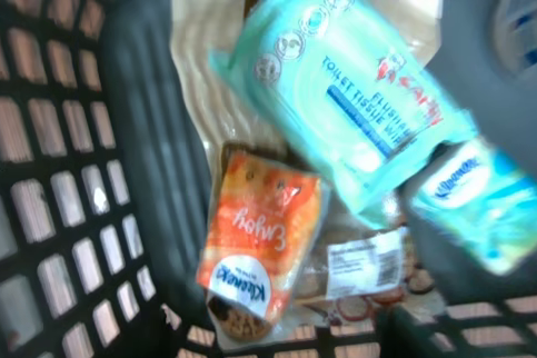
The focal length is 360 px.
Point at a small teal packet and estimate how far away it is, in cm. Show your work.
Location: (321, 68)
Opposite edges: (291, 145), (400, 39)
Span in the image = sqrt((400 - 291)**2 + (145 - 39)**2) = 152 px
Physical span ~ 6.9 cm
Depth = focal length * physical span / span in the image = 360 * 6.9 / 152 = 16.3 cm
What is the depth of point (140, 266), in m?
0.231
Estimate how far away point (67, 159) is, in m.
0.181
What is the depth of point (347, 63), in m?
0.165
